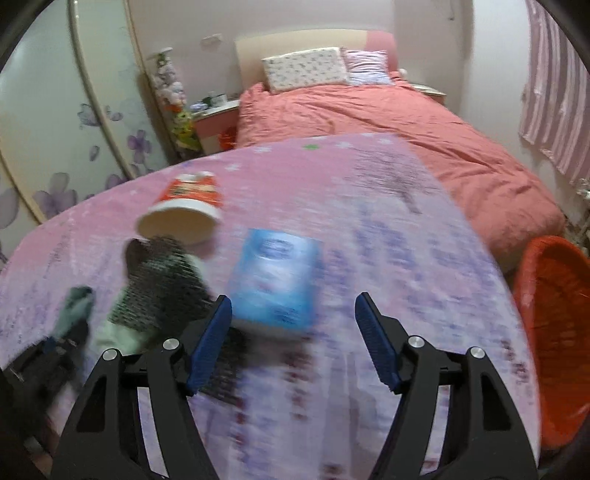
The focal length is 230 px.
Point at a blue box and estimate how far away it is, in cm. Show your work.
Position in the image: (274, 277)
Edges: (232, 279), (316, 288)
Size in the image = √((316 - 232)² + (288 - 279)²) = 84 px
Real size ≈ 5.2 cm
Depth = focal length · real size / size in the image = 230 · 5.2 / 84 = 14.2 cm
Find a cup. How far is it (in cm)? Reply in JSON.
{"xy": [184, 210], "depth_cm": 18.0}
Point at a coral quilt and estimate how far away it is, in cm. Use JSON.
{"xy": [368, 125], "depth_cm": 96.5}
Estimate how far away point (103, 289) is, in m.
0.180
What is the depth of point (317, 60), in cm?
144.4
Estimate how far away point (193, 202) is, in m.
0.183
